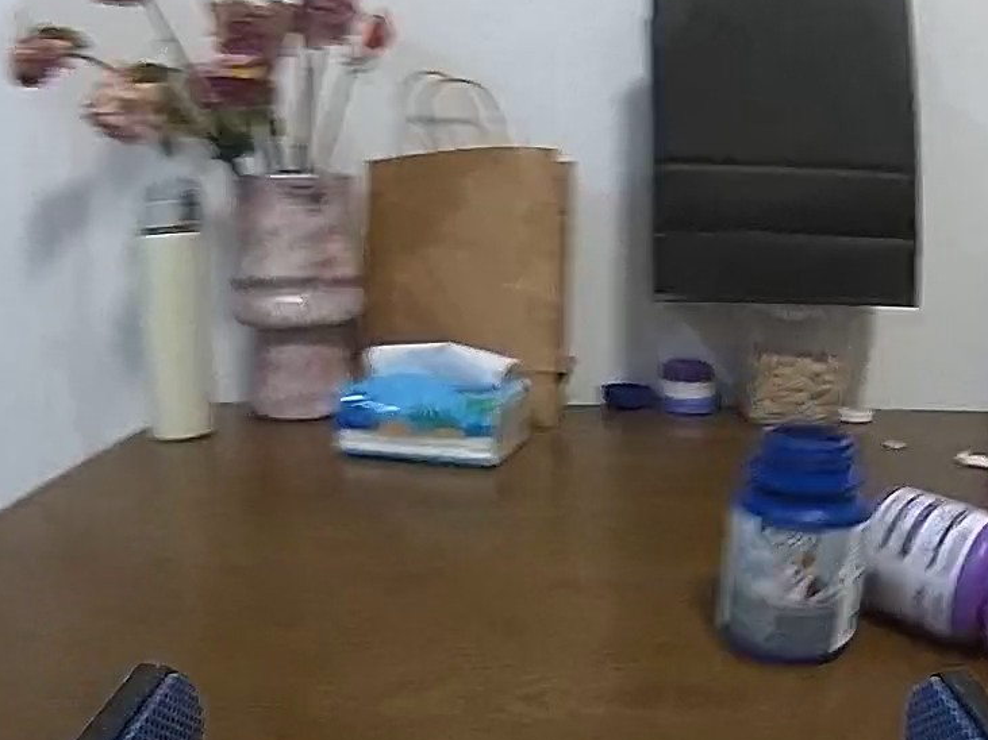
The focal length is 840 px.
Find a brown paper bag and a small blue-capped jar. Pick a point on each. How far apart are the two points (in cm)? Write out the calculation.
Brown paper bag: at (471, 231), depth ~ 77.2 cm
Small blue-capped jar: at (794, 548), depth ~ 33.4 cm
Gap in the image plane ~ 29.4 cm
Depth gap = 77.2 - 33.4 = 43.8 cm
Total distance = sqrt(gap in the image plane**2 + depth gap**2) = sqrt(29.4**2 + 43.8**2) = 52.8 cm
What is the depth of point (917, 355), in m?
0.86
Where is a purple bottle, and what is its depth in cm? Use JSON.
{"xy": [950, 567], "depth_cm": 34.1}
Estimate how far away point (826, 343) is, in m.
0.81
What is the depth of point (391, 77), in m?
0.80
